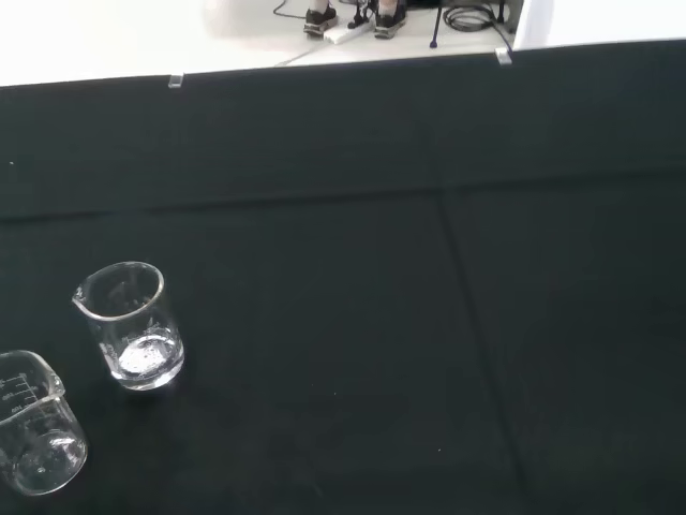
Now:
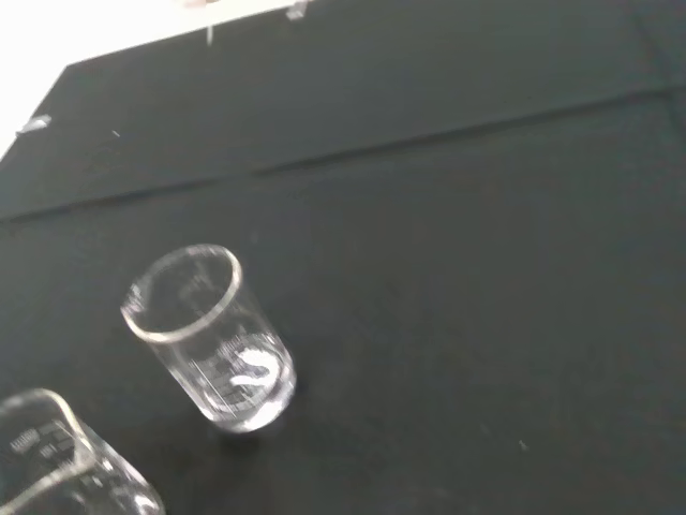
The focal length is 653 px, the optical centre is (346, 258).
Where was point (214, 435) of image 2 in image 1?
[122, 392]
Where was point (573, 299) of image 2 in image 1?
[369, 312]
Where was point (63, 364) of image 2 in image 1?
out of view
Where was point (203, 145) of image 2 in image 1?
[97, 182]
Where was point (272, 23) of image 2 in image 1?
[155, 87]
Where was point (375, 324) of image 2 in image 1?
[241, 323]
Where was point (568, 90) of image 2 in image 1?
[376, 177]
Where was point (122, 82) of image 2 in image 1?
[14, 116]
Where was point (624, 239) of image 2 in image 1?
[401, 278]
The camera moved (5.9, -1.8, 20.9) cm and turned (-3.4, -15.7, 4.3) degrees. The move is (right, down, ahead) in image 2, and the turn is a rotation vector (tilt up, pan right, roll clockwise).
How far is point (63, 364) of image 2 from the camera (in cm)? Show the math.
Same point in image 1: out of view, so can't triangulate
Depth ≈ 49.3 cm
